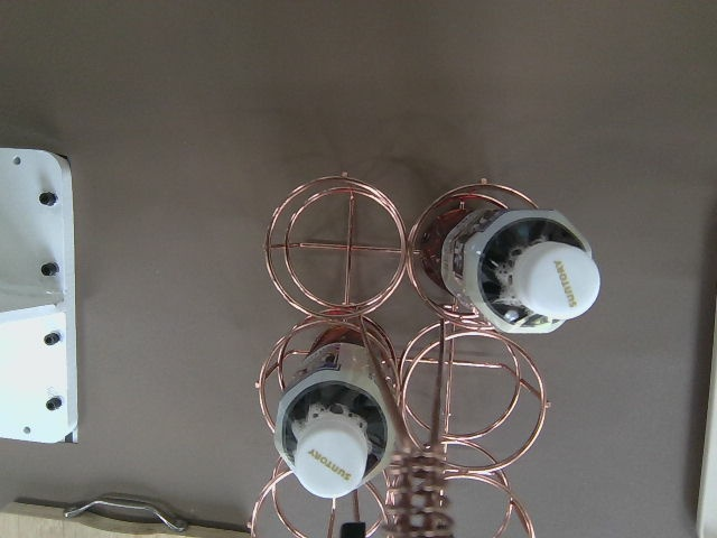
depth of the surface at x=334, y=167 ... 42cm
the surface at x=477, y=39 observed depth ... 40cm
the surface at x=59, y=136 range from camera ... 44cm
the surface at x=705, y=472 depth estimate ... 42cm
the surface at x=25, y=453 distance from viewpoint ... 49cm
the surface at x=705, y=472–the surface at x=53, y=175 distance ... 60cm
the surface at x=53, y=175 camera range ... 44cm
